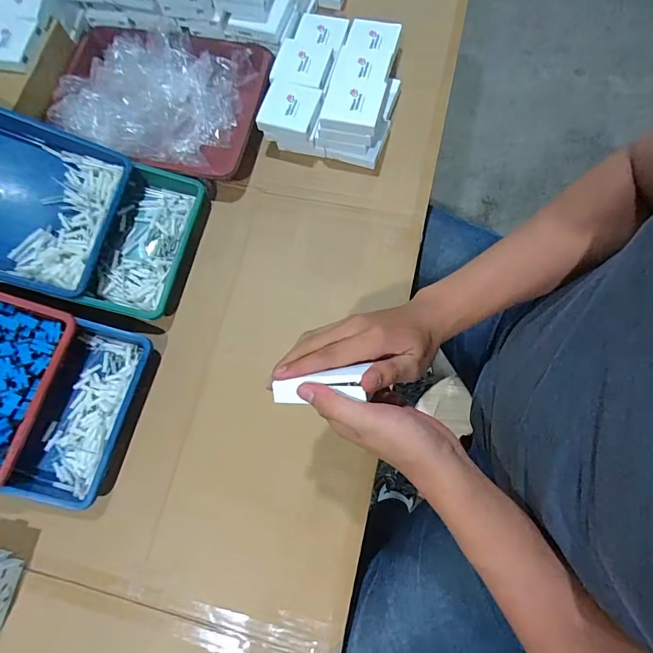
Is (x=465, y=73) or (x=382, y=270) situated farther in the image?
(x=465, y=73)

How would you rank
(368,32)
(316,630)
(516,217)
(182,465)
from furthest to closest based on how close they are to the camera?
(516,217)
(368,32)
(182,465)
(316,630)

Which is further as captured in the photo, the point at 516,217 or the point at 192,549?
the point at 516,217

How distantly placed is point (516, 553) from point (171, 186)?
65.1 centimetres

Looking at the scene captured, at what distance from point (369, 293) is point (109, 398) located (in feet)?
1.320

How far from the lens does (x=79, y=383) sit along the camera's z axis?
56.6 cm

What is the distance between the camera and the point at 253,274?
63.6 centimetres

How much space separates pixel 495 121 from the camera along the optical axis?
156.3cm

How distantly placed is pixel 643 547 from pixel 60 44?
0.950 m

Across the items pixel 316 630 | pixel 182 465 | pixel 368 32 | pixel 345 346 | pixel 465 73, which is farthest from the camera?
pixel 465 73

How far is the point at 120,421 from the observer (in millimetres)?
546

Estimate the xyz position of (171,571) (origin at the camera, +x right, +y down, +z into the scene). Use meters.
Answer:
(-0.202, 0.318, 0.517)

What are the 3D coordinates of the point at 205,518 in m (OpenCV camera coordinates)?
(-0.168, 0.267, 0.553)

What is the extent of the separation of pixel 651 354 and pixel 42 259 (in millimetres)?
683

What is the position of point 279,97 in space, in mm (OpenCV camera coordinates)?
(-74, -357, 620)

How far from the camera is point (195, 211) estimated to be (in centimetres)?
64.5

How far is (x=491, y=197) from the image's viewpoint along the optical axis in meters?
1.429

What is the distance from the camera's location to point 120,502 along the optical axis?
1.792ft

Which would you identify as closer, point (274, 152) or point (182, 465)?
point (182, 465)

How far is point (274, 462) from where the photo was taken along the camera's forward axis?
1.938 ft

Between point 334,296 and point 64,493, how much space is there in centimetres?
45.6

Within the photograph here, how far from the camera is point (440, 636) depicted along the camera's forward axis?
1.506 ft

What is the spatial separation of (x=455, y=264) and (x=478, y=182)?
39.51 inches
